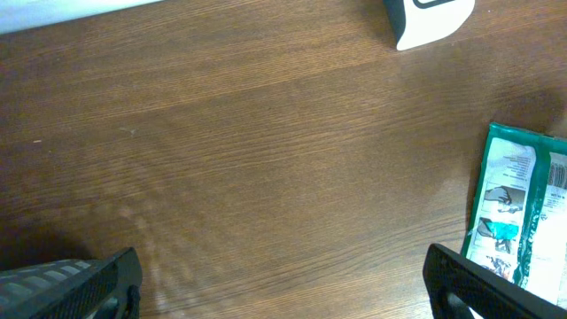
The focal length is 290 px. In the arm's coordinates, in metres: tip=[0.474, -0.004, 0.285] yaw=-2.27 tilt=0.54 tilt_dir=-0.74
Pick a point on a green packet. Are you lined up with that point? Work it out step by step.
Green packet: at (516, 235)
Spot straight below the gripper: (278, 202)
Error right in the image ~ 0.319 m
Error up in the image ~ -0.041 m
Image right, in the arm's axes = (cos(yaw), sin(yaw)) = (cos(-2.27), sin(-2.27)) = (-0.644, -0.765)
Image up, in the arm's axes = (-sin(yaw), cos(yaw)) = (0.765, -0.644)
Move = error right * image right + error up * image up = 0.319 * (-0.644, -0.765) + (-0.041) * (0.765, -0.644) = (-0.237, -0.218) m
New position = tip + move = (0.474, -0.004) + (-0.237, -0.218) = (0.237, -0.222) m
Distance to move = sqrt((-0.237)**2 + (-0.218)**2) = 0.322 m
Lined up (within 0.02 m)? 0.322 >= 0.02, so no
